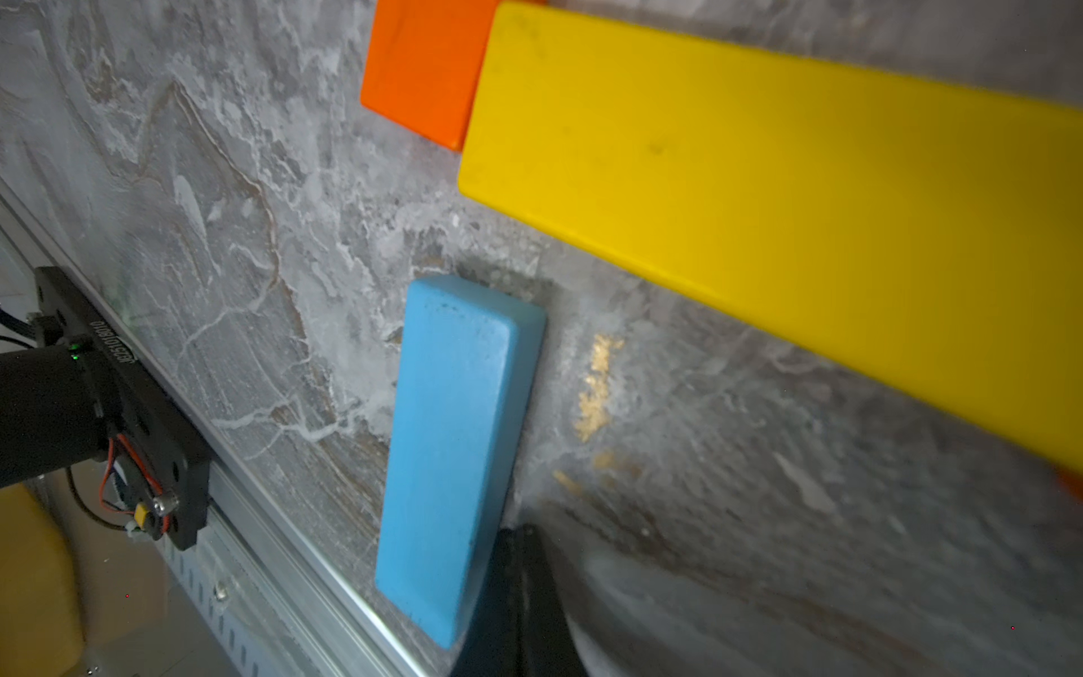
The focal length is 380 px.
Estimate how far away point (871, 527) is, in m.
0.061
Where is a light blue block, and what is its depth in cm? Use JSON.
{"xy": [471, 332], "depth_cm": 7.5}
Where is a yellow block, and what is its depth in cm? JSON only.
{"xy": [859, 205], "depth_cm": 4.4}
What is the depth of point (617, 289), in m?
0.074
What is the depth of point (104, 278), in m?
0.208
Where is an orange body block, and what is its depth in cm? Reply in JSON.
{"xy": [430, 36], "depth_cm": 6.9}
